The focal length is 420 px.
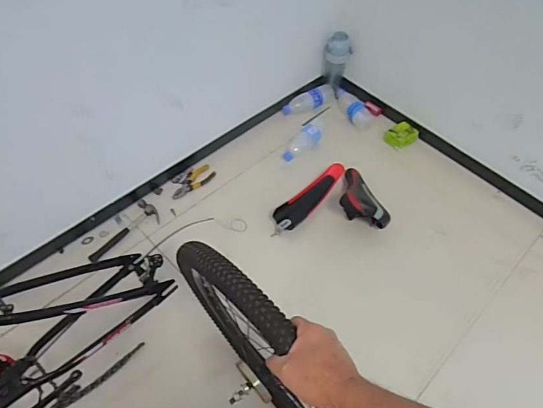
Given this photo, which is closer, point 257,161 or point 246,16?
point 246,16

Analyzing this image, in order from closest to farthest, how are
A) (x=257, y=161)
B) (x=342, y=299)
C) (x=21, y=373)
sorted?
(x=21, y=373), (x=342, y=299), (x=257, y=161)

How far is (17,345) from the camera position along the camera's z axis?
3.212 ft

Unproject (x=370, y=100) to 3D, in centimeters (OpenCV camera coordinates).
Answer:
(36.6, -38.0, 156.1)

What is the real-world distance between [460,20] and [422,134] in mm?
362

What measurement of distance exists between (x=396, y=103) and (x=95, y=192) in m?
1.05

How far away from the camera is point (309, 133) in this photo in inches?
54.18

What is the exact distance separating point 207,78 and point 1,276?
0.75 metres

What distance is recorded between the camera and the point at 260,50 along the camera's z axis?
1350 millimetres

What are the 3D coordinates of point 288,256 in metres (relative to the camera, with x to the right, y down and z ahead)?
(0.049, 0.152, 1.209)

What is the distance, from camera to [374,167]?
1.37 m

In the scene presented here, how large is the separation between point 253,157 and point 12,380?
0.88m

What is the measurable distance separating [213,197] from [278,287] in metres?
0.34

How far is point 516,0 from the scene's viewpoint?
1101mm

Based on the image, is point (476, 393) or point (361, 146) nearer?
point (476, 393)

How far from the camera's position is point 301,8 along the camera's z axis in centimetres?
138.0

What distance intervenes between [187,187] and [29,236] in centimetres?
43.8

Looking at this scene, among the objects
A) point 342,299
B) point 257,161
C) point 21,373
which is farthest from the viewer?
point 257,161

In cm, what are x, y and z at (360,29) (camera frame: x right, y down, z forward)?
(30.5, -59.5, 146.0)

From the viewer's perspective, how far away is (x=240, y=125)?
4.597ft

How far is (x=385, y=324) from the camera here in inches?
46.26

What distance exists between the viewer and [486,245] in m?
1.25
